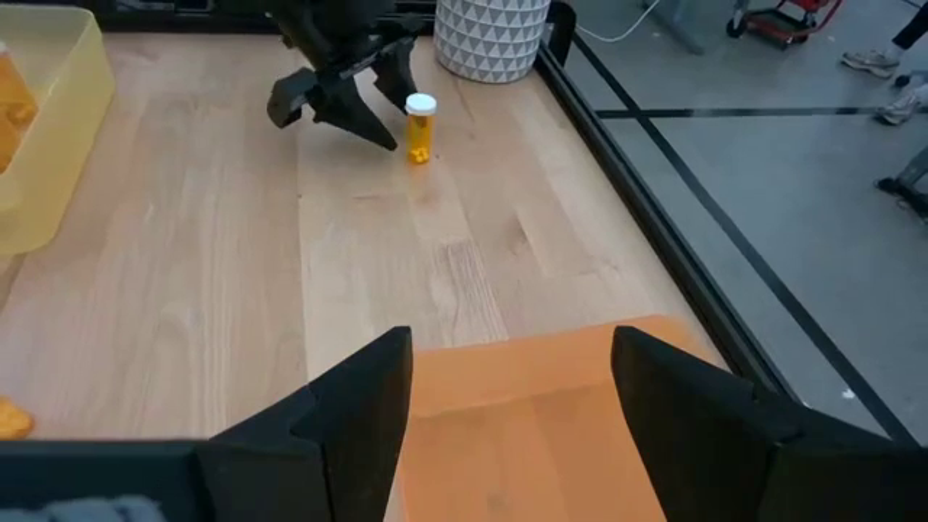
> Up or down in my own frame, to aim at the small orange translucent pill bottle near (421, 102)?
up
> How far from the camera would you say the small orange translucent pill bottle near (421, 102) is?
413 mm
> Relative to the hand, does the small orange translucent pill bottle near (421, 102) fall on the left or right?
left
